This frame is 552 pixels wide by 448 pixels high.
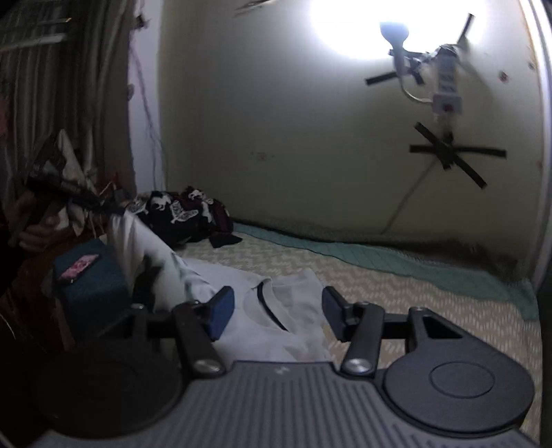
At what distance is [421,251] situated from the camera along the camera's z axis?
463 millimetres

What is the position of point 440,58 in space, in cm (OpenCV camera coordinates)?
(29.1, -31.7, 31.1)

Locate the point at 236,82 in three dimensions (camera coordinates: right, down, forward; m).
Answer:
(-0.130, -0.438, 0.644)

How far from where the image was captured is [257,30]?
1.790 feet

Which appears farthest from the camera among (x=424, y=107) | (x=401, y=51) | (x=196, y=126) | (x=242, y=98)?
(x=196, y=126)

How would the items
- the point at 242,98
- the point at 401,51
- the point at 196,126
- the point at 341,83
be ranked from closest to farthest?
the point at 401,51, the point at 341,83, the point at 242,98, the point at 196,126

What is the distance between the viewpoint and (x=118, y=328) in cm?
6.9

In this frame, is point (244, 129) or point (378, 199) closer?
point (378, 199)

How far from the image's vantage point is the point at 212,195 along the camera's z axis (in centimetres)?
84.2

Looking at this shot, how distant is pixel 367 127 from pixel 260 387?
56.0cm

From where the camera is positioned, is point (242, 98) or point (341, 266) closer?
point (341, 266)

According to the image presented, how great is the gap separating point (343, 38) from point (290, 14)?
6.93 inches

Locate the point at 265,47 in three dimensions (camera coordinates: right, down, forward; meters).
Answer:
(-0.041, -0.504, 0.554)

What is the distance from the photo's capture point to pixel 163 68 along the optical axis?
79.6 cm

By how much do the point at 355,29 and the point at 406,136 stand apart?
0.282 meters

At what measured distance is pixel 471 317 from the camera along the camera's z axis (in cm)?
26.3

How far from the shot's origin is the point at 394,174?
0.502m

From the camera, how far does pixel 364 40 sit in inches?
16.73

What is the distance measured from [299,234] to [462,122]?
1.516 ft

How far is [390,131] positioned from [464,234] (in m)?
0.278

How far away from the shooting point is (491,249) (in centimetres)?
37.8

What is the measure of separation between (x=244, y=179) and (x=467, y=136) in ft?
1.995

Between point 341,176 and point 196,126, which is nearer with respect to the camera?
point 341,176
